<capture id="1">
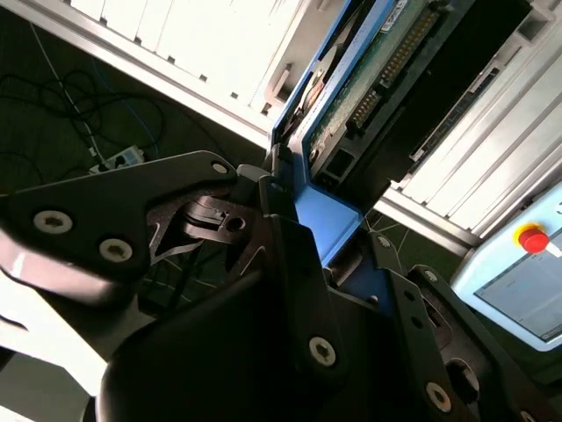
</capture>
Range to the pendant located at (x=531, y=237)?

16.2 inches

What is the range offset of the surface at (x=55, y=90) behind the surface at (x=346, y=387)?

46.0 inches

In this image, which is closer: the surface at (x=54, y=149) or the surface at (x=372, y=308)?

the surface at (x=372, y=308)

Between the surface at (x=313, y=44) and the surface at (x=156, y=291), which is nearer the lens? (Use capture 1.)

the surface at (x=313, y=44)

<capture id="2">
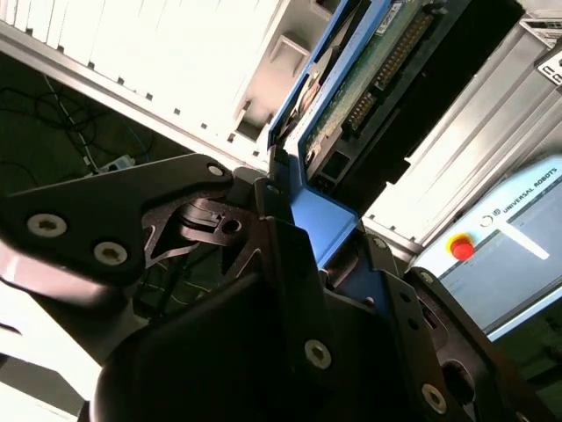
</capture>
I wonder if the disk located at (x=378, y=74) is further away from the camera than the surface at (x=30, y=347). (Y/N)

Y

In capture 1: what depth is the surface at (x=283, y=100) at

14.8 inches

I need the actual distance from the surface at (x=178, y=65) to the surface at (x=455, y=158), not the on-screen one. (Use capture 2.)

15.4 inches

